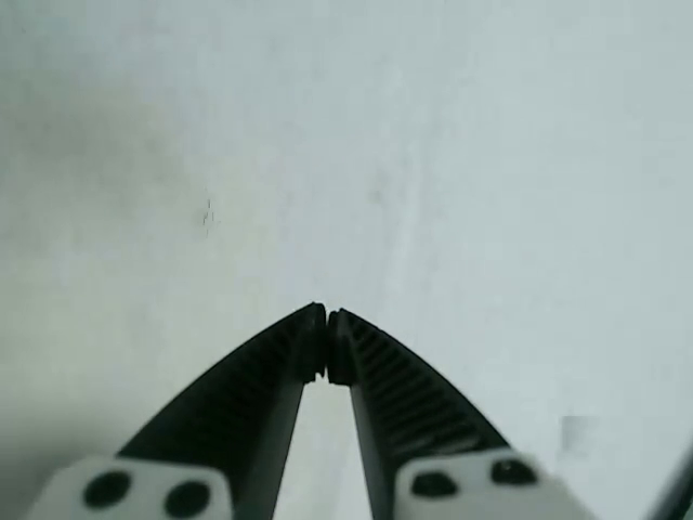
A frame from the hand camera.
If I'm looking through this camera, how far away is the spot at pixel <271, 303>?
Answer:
Approximately 26.3 centimeters.
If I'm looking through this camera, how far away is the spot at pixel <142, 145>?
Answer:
Approximately 24.9 centimeters.
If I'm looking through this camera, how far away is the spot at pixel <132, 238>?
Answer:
Approximately 25.1 centimeters.
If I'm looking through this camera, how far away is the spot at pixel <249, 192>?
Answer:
Approximately 25.7 centimeters.
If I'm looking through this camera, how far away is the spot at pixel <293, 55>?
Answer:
Approximately 25.6 centimeters.
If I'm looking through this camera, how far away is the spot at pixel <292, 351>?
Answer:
Approximately 11.2 centimeters.
